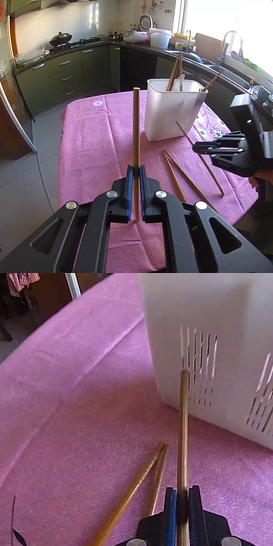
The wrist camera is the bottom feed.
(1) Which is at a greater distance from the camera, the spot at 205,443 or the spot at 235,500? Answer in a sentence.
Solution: Of the pair the spot at 205,443 and the spot at 235,500, the one farther out is the spot at 205,443.
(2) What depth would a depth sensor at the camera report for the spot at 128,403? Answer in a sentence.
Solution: Looking through the camera, the spot at 128,403 is about 23.7 centimetres away.
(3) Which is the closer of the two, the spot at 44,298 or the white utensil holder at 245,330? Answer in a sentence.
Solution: For the spot at 44,298 versus the white utensil holder at 245,330, closer to the camera is the white utensil holder at 245,330.
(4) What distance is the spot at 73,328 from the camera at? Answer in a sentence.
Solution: From where the picture was taken, the spot at 73,328 is about 34.0 centimetres away.
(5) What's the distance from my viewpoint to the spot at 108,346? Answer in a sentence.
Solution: The distance from the camera to the spot at 108,346 is 29.7 centimetres.
